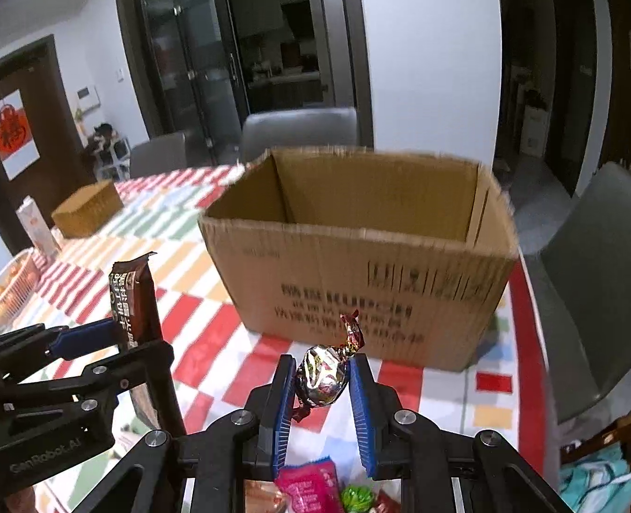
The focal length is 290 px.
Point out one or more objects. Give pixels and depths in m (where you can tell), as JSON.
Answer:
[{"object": "carton", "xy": [37, 229]}, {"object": "fruit bowl", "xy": [8, 290]}, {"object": "foil-wrapped candy", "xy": [323, 376], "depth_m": 0.108}, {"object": "woven box", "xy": [89, 208], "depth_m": 0.588}, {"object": "packet", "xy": [133, 299], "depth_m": 0.128}, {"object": "open cardboard box", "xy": [365, 262], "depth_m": 0.178}]

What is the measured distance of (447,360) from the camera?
22.2 cm

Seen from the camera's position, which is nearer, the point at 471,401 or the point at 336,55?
the point at 471,401

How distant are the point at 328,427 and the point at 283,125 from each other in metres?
0.764

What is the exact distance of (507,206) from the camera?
176 mm

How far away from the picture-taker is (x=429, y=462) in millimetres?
52

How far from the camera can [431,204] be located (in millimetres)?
285

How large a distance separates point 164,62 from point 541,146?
12.002 ft

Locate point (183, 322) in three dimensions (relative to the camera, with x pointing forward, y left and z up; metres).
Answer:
(0.332, 0.168, -0.080)

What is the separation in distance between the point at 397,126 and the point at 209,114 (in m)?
1.169

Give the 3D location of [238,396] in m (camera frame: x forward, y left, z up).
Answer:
(0.249, 0.076, -0.133)

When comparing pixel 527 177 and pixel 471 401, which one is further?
pixel 527 177

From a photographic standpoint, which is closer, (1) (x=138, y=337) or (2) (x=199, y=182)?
(1) (x=138, y=337)

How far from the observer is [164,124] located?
1.749 m

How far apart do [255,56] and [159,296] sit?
395.4 cm

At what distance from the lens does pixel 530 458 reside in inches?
5.88

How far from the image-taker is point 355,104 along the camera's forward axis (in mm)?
1282

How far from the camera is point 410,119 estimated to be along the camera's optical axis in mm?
1176
